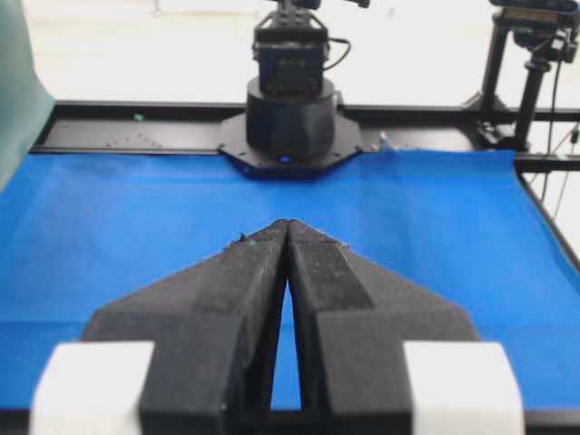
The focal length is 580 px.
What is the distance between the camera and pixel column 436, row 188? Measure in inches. Maybe 29.1 inches.
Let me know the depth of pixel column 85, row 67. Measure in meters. Around 2.722 meters.
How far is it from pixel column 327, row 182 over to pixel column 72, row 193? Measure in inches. ~12.7 inches
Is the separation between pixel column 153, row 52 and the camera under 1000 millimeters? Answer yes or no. no
